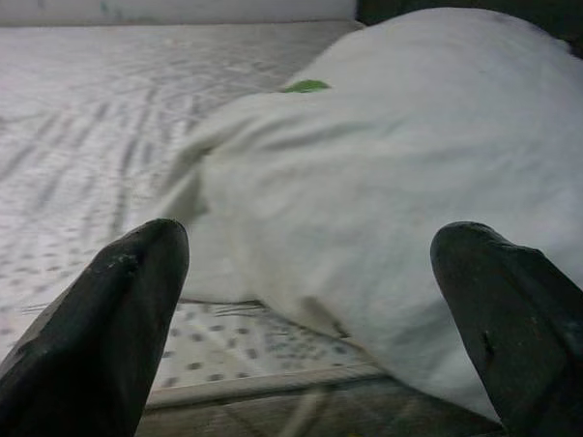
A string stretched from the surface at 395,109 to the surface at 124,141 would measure 42 cm.
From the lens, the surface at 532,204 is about 22 cm away.
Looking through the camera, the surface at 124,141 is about 55 cm away.
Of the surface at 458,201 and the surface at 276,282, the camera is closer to the surface at 458,201.
